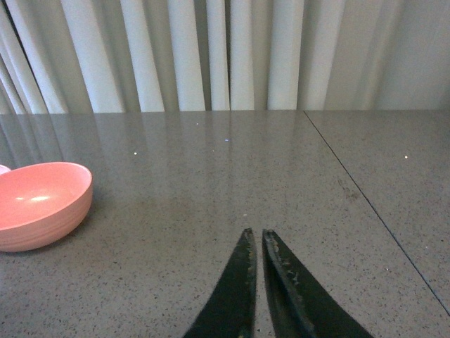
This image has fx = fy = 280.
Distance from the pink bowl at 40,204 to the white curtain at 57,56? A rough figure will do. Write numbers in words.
Nineteen inches

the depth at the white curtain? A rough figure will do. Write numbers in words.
Twenty-seven inches

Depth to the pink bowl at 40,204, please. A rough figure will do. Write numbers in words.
Fourteen inches

